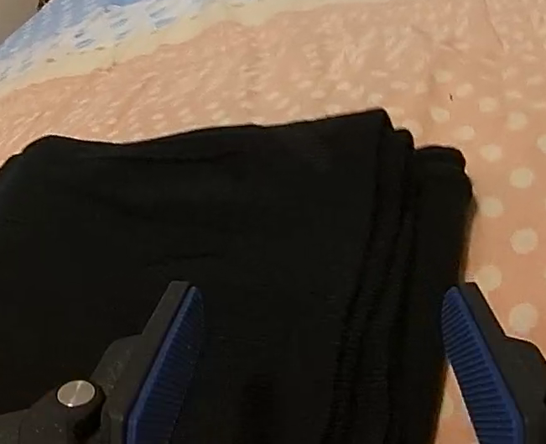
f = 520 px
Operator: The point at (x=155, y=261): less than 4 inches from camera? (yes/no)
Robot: No
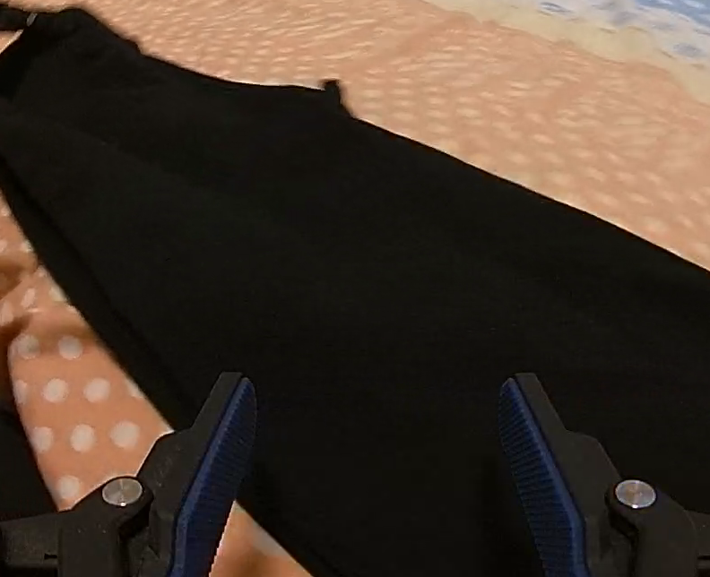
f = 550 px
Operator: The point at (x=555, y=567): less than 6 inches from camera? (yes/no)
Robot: Yes
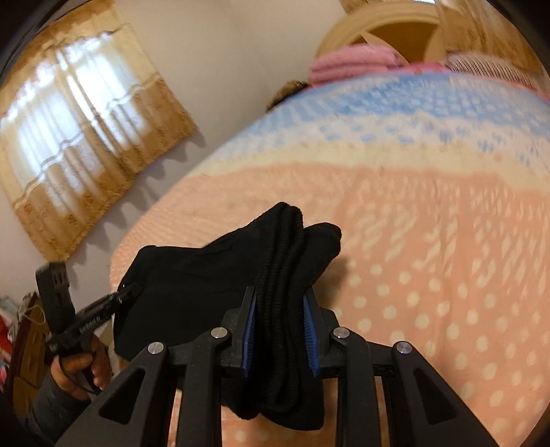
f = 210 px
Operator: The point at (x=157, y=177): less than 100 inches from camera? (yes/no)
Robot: Yes
